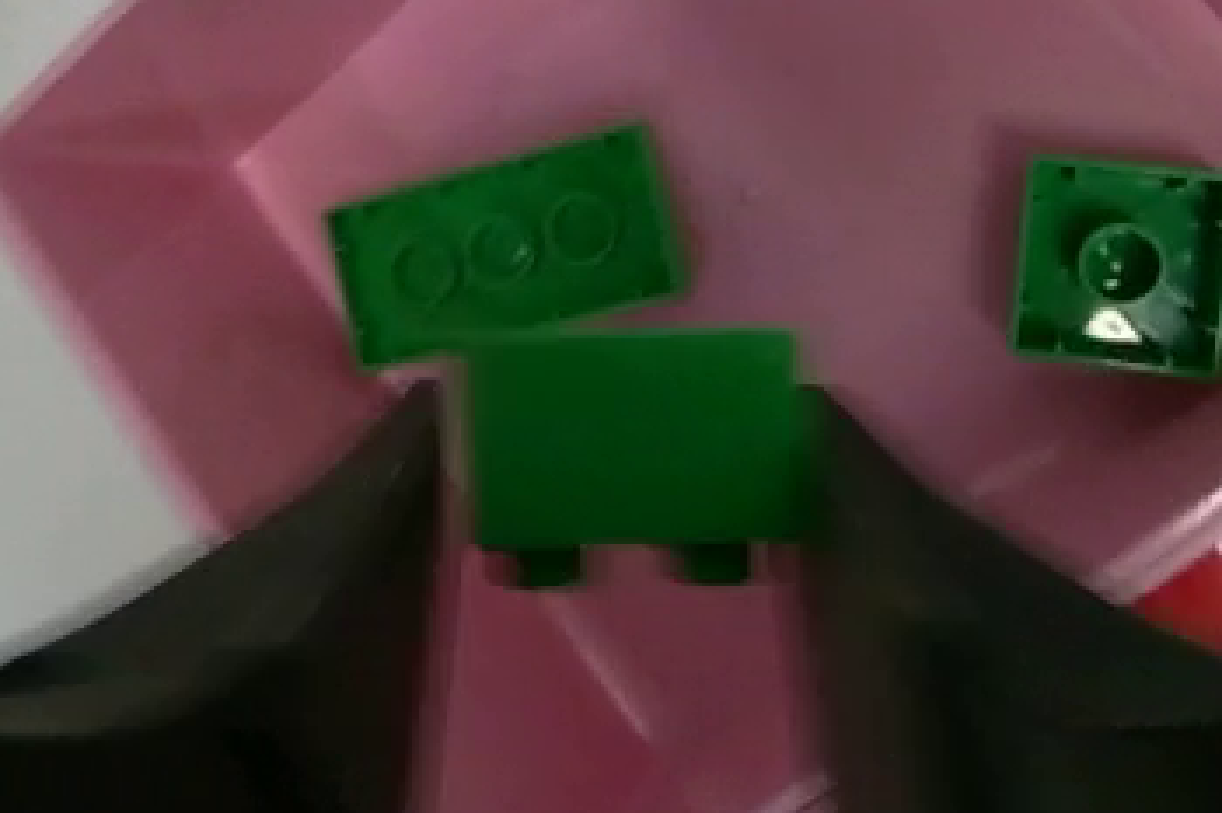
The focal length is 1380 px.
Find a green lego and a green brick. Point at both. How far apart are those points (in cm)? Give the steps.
Green lego: pixel (556, 232), depth ≈ 24.6 cm
Green brick: pixel (640, 437), depth ≈ 12.7 cm
Difference across the image ≈ 2.3 cm
Depth difference = 24.6 - 12.7 = 11.9 cm
Distance = √(difference across the image² + depth difference²) = √(2.3² + 11.9²) = 12.1 cm
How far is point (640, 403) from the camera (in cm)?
12.7
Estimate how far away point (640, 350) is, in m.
0.13
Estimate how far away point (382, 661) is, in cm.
10.0
